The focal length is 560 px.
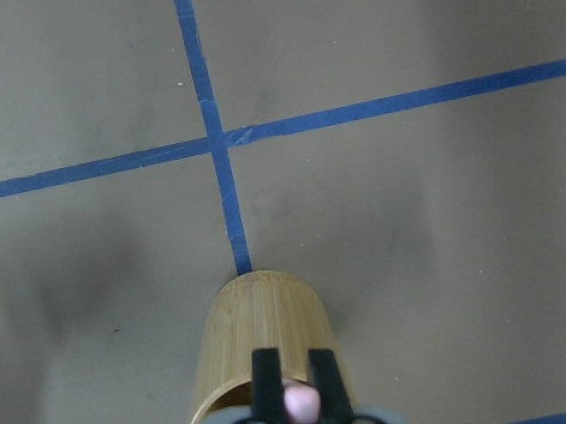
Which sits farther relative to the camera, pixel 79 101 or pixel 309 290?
pixel 309 290

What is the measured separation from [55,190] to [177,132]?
0.280 ft

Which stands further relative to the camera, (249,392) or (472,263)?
(472,263)

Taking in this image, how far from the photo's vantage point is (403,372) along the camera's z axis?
388mm

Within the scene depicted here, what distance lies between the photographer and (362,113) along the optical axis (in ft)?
1.12

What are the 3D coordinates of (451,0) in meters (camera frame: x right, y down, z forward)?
(0.098, -0.123, 0.326)

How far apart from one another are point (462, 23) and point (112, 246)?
0.833ft

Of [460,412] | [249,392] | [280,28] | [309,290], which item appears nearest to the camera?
[249,392]

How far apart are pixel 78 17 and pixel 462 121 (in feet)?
0.78

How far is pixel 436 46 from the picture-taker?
13.09 inches

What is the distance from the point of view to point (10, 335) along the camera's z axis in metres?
0.37

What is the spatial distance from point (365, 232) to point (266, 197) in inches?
2.66

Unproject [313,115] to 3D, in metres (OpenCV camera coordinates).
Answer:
(0.018, -0.059, 0.339)

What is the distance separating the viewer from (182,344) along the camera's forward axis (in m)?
0.37

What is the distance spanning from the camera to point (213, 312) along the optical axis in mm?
347

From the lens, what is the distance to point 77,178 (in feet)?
1.12

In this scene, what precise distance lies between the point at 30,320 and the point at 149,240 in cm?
9.8

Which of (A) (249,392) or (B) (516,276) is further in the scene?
(B) (516,276)

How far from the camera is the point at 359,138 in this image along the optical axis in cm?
34.5

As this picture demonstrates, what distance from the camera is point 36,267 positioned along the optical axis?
0.35 meters

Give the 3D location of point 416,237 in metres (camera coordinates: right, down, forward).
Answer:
(0.085, 0.016, 0.363)

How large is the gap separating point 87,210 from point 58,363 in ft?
0.36

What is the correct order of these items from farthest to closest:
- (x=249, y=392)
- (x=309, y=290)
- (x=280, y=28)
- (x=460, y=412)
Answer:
(x=460, y=412)
(x=309, y=290)
(x=280, y=28)
(x=249, y=392)
